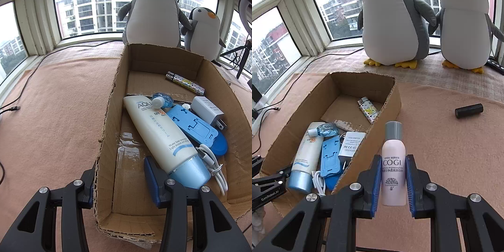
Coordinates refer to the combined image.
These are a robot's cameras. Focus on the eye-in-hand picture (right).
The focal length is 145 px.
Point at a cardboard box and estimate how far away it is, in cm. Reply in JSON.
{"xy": [390, 104], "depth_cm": 20.2}
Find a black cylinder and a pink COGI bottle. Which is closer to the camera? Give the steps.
Black cylinder: at (469, 110), depth ≈ 21.9 cm
Pink COGI bottle: at (394, 153), depth ≈ 10.9 cm
Depths: 10.9 < 21.9
Closer to the camera: pink COGI bottle
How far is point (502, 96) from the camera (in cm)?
23.7
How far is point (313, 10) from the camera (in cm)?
39.2
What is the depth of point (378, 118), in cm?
17.9
